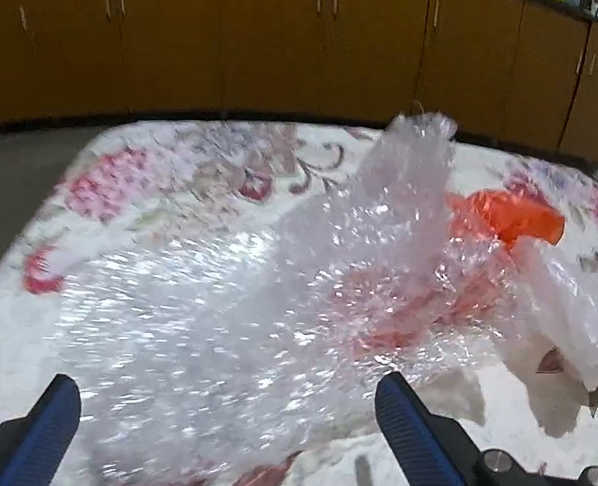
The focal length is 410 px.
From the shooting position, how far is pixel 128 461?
0.410 feet

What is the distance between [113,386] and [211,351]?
4.6cm

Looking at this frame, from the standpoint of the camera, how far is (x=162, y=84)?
4.623 feet

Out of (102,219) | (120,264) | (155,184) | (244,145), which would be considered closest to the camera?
(120,264)

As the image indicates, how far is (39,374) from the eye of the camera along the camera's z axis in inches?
5.74

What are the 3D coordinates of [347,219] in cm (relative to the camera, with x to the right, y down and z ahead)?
(1.9, -0.9, 15.5)

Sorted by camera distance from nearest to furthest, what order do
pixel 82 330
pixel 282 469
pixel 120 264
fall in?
pixel 282 469
pixel 82 330
pixel 120 264

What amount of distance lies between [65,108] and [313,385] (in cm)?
169.5

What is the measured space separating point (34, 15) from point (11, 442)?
170.8cm

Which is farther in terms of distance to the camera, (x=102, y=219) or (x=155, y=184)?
(x=155, y=184)

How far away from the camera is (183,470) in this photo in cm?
12.7

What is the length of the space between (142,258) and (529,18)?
1.75 metres

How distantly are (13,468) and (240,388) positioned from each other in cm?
10.8

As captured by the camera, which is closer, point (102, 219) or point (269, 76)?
point (102, 219)

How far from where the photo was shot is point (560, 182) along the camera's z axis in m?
0.35

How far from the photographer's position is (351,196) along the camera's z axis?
159mm

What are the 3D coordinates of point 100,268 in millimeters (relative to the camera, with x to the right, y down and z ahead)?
(-108, 13, 203)

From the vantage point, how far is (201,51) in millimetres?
1346

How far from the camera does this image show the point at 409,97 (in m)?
1.51

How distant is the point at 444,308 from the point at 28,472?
14.1cm

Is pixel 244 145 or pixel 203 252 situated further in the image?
pixel 244 145

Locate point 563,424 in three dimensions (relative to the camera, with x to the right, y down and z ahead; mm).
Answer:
(136, 83, 154)

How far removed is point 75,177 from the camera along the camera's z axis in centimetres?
27.5
